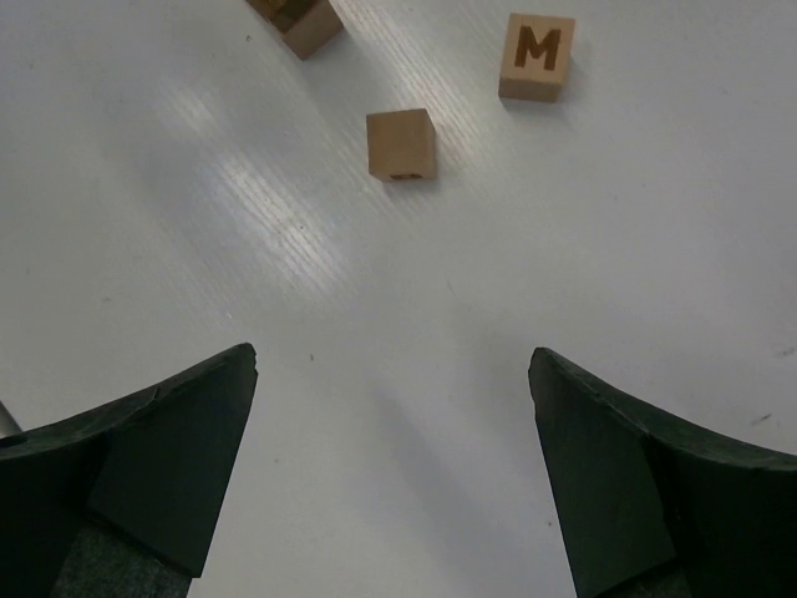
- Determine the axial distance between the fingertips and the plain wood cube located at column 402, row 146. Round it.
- Approx. 0.13 meters.
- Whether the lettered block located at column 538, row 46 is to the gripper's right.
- yep
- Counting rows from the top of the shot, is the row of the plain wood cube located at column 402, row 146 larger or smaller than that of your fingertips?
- The row number is smaller for the plain wood cube located at column 402, row 146.
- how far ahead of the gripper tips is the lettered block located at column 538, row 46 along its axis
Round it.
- About 0.15 meters, forward only.
